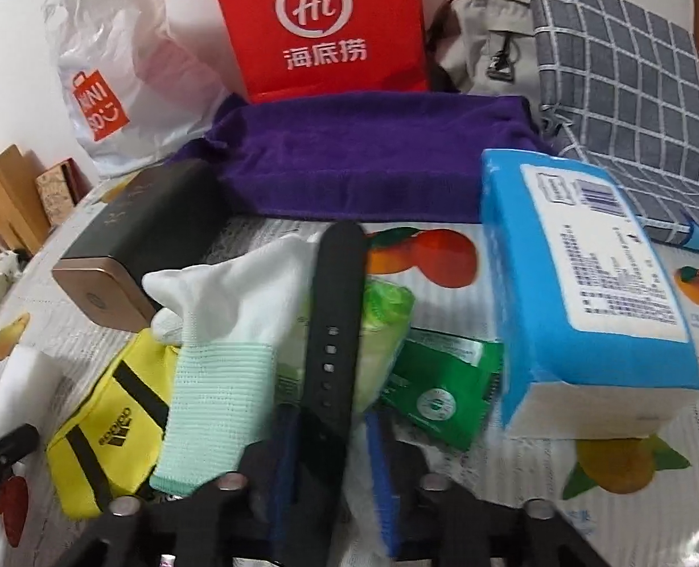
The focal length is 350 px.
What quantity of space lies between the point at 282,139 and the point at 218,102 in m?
0.130

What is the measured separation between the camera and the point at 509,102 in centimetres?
29.6

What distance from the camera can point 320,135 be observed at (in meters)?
0.366

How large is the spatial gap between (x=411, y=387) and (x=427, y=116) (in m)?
0.320

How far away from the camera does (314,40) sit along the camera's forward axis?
13.12 inches

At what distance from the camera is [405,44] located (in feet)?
1.062

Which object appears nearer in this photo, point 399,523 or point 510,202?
point 399,523

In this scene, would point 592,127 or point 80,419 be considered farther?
point 592,127

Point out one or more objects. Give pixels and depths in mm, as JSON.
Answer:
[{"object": "yellow pouch", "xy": [110, 427], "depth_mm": 136}, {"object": "black watch strap", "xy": [332, 349], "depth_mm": 114}]

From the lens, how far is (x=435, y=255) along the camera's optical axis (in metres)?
0.217

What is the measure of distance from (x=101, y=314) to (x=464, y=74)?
1.436 feet

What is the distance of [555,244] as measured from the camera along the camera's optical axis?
0.427 feet

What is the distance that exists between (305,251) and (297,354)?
0.050 meters

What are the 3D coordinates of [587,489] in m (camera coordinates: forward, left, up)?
(0.107, -0.106, -0.085)

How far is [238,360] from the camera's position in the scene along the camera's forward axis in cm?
11.5

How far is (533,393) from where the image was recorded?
0.099 metres

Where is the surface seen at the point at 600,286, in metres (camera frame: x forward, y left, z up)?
(0.112, -0.098, 0.002)

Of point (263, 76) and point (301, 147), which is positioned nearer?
point (301, 147)
